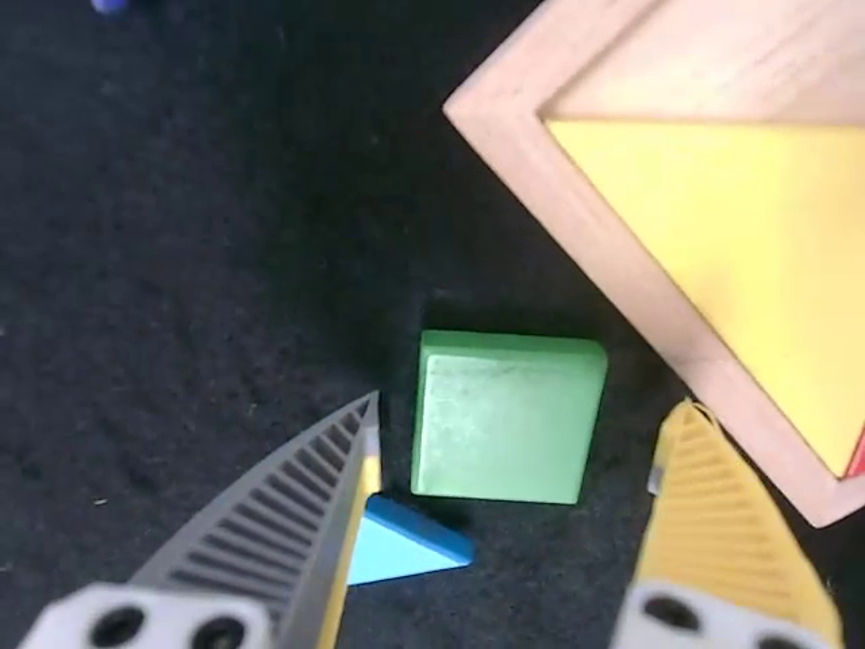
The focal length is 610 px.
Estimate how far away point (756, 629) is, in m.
0.068
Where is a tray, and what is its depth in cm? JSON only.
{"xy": [607, 257], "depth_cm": 10.9}
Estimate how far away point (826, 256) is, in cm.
11.1
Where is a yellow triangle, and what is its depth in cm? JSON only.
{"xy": [730, 230], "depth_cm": 11.0}
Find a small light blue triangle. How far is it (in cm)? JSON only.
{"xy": [406, 541], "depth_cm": 13.1}
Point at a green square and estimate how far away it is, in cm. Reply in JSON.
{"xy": [507, 417], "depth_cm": 12.0}
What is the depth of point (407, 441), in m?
0.131
